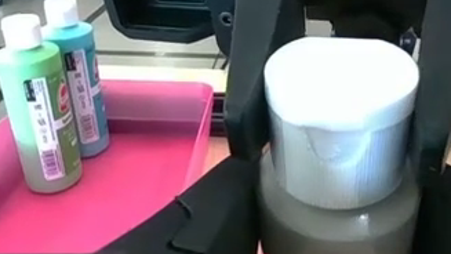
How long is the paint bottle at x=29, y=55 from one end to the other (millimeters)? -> 163 millimeters
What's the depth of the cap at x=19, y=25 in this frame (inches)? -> 14.1 inches
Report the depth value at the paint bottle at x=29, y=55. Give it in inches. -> 14.3 inches
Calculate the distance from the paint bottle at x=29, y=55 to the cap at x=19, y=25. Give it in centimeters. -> 2.5 centimeters
